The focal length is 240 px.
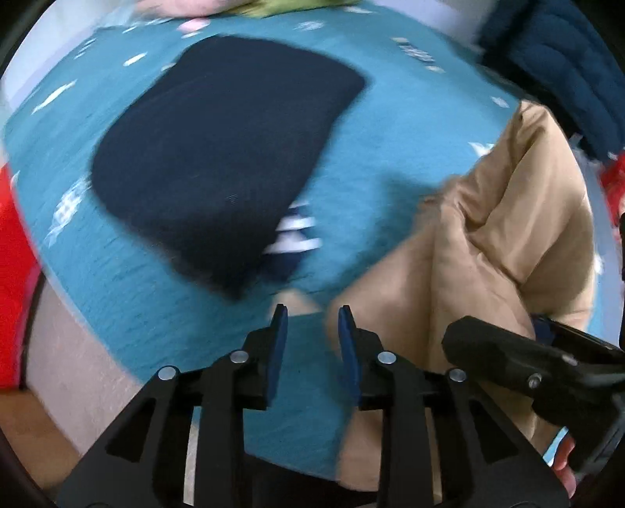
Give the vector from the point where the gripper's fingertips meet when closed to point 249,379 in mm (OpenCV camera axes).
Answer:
(-21, 7, -61)

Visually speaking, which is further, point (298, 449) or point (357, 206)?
point (357, 206)

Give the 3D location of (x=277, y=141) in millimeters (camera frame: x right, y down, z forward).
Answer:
(-28, -89, 177)

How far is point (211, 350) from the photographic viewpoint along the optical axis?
162 mm

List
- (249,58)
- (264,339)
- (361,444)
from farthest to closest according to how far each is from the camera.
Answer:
(249,58), (361,444), (264,339)

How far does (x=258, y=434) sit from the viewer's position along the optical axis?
0.481ft

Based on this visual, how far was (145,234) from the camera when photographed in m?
0.172

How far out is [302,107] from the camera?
0.188 m

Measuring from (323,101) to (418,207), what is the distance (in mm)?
143

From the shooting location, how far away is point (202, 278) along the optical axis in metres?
0.175

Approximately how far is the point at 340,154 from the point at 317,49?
10.27 inches

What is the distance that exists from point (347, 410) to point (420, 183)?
237 millimetres

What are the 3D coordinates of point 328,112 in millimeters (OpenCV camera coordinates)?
(15, -131, 198)

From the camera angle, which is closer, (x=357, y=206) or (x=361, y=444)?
(x=361, y=444)

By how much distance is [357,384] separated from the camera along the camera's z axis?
6.9cm

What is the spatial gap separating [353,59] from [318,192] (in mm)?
294

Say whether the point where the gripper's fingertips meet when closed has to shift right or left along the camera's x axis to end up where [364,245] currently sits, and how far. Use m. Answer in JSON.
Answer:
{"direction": "right", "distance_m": 0.045}

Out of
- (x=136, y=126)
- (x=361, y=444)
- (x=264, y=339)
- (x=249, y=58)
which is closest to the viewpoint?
(x=264, y=339)

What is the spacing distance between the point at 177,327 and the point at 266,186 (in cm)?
13.1

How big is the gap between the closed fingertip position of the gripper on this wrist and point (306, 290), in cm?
5.8

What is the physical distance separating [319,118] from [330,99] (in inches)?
1.22

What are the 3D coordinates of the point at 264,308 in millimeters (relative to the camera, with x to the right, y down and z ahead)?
(-37, 43, 178)

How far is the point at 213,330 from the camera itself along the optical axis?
6.56 inches

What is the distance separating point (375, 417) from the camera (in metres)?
0.148

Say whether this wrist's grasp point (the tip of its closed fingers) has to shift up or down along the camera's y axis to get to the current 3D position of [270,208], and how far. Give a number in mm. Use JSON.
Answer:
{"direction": "up", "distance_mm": 69}

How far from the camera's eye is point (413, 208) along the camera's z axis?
0.228 meters

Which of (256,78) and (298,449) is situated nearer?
(298,449)
